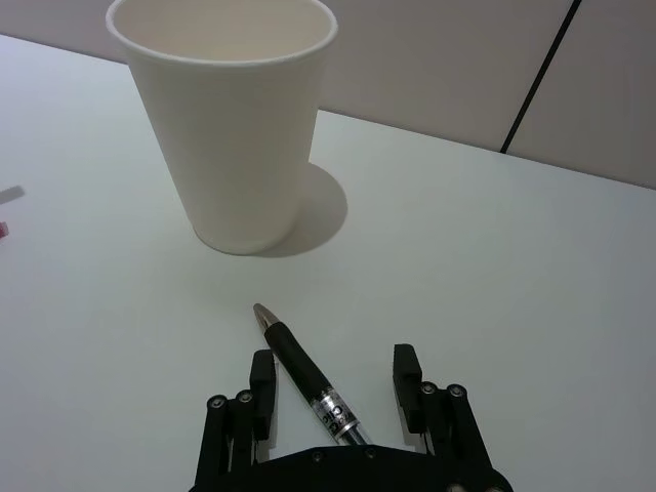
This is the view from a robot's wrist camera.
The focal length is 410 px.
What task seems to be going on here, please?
The gripper seems to be about to pick up the pen, perhaps to put it in the cup.
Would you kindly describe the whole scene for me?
A plain white cup stands upright on a smooth white table, casting a soft shadow to its right. In front of it lies a pen with a black grip and silver parts, between the open fingers of a black gripper. Behind the table is a pale surface with a dark line running across it, and small parts of other things show at the left edge.
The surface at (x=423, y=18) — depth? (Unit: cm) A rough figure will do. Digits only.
27
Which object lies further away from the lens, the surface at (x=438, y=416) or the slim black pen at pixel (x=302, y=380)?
slim black pen at pixel (x=302, y=380)
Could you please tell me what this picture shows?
A black robotic gripper is positioned around a black and silver pen on a white table, with a plain white cup standing nearby.
